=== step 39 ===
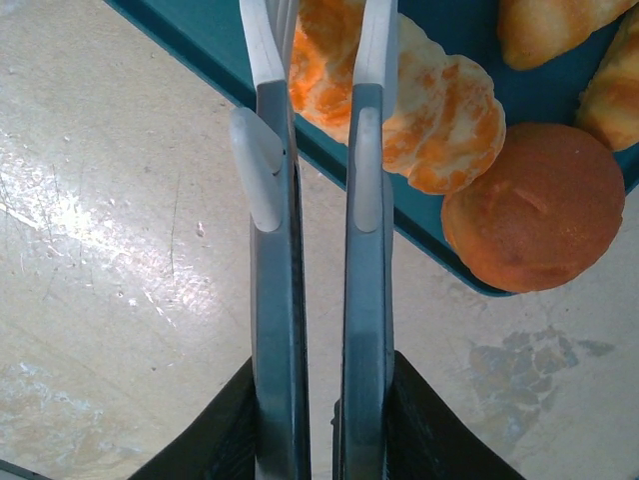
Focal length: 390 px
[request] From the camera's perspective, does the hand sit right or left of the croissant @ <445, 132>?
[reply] Left
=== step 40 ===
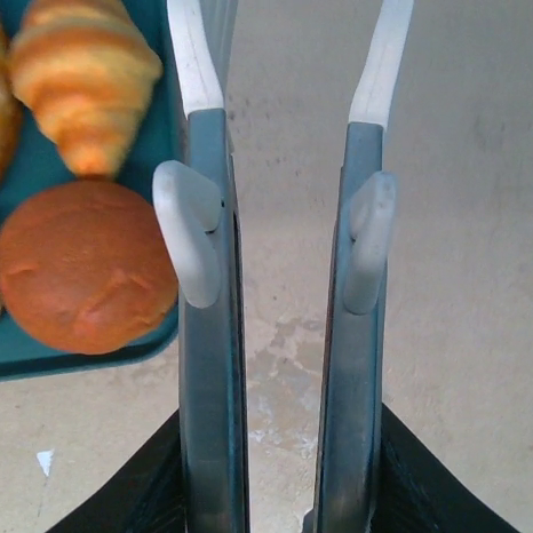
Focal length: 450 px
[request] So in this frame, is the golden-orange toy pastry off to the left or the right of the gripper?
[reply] Left
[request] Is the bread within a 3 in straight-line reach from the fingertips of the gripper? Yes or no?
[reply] No
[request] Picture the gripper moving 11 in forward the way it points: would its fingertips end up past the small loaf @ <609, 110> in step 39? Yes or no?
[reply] Yes
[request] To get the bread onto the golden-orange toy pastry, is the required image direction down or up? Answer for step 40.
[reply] Up
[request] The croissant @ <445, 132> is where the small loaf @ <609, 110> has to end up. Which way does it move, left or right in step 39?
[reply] Left
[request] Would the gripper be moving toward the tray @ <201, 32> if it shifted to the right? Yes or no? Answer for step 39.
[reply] No
